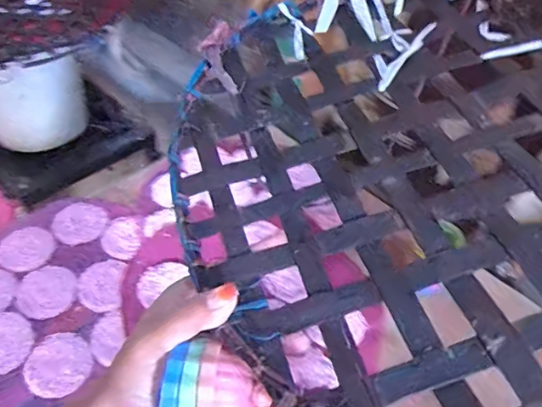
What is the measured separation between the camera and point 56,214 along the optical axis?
78.2 cm

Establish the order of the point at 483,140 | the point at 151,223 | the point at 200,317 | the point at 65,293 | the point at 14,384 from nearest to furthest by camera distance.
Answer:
1. the point at 200,317
2. the point at 483,140
3. the point at 14,384
4. the point at 65,293
5. the point at 151,223

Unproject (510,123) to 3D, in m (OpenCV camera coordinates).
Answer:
(0.151, -0.051, 0.320)

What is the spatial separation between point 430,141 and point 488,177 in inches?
1.72

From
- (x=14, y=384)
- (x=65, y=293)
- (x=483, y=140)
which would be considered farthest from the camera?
(x=65, y=293)

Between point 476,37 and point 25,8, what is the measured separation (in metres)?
0.781

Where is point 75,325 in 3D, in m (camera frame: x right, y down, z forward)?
(-0.260, 0.162, 0.647)

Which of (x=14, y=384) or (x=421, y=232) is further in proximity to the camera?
(x=14, y=384)

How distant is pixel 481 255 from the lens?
0.263 m

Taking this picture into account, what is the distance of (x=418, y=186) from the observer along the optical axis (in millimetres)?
298

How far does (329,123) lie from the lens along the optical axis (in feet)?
1.120

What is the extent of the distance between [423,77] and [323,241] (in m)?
0.155

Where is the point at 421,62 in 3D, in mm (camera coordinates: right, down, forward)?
(110, -103, 368)

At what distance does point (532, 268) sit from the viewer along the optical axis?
0.834ft

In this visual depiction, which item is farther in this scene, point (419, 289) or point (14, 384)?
point (14, 384)

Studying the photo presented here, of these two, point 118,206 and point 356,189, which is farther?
point 118,206

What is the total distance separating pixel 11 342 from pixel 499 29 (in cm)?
63.9

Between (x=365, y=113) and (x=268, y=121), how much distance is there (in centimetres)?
6.7

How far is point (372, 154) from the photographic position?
320 mm

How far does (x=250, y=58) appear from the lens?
382 mm

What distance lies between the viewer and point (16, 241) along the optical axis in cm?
73.9

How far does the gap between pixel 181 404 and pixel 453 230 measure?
0.170 m

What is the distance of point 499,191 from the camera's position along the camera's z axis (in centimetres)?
28.6
